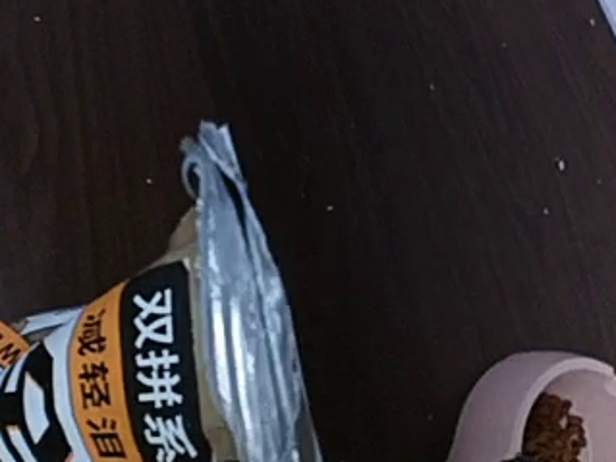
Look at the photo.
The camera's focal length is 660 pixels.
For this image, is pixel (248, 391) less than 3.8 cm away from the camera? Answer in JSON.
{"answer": false}

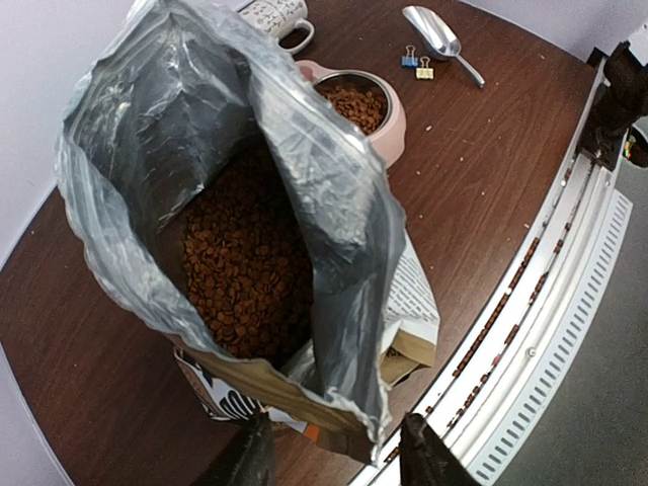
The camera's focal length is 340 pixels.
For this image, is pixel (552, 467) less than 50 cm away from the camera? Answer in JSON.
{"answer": true}

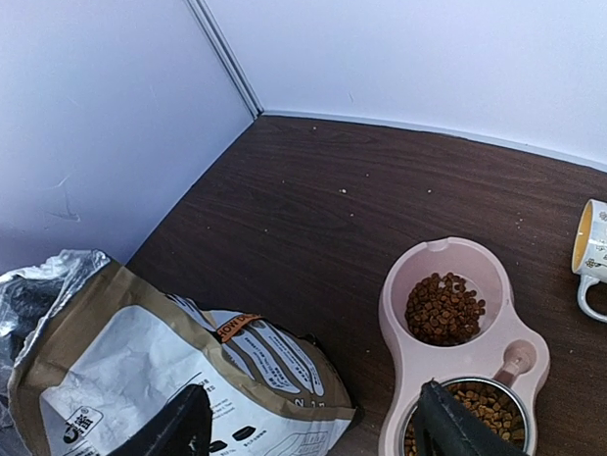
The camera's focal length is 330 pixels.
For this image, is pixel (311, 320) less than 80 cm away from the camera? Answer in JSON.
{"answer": true}

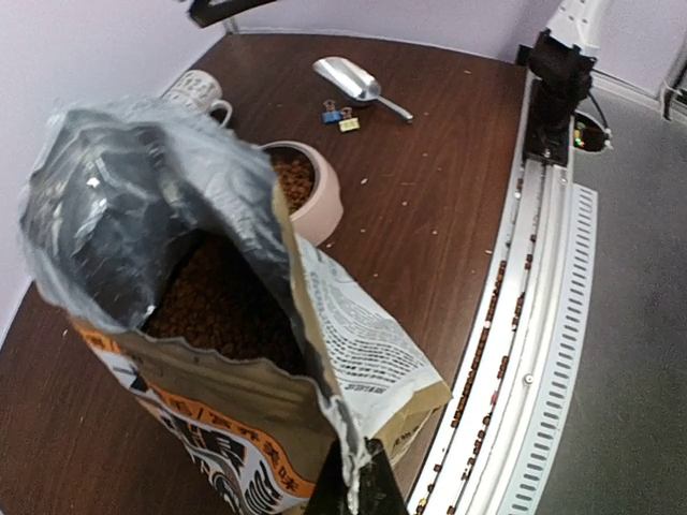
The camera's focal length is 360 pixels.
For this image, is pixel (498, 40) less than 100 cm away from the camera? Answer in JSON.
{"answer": true}

